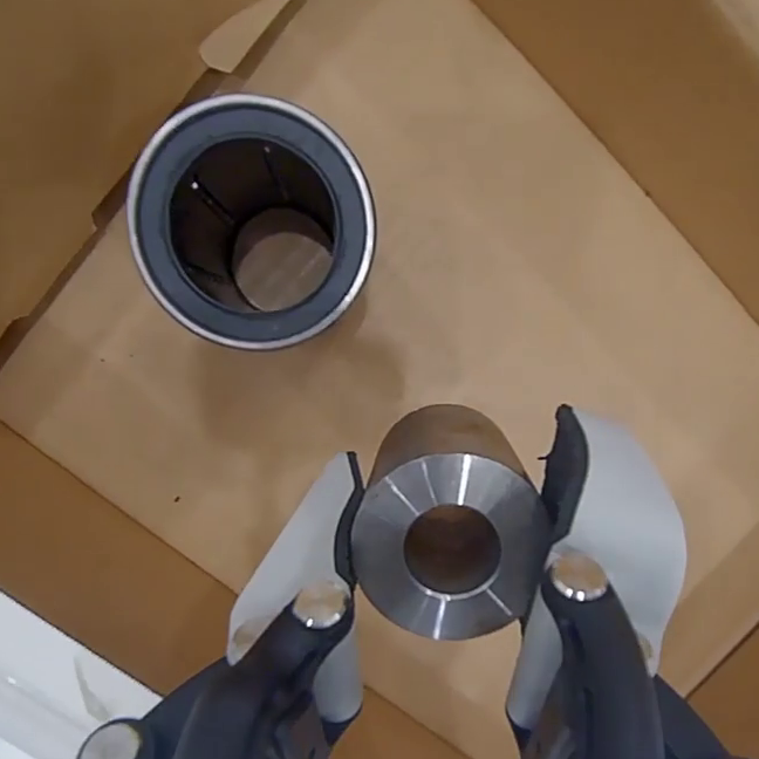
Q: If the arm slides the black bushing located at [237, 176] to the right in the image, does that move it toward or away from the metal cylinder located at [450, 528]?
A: Toward.
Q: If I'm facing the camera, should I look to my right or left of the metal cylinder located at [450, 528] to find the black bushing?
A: Right.
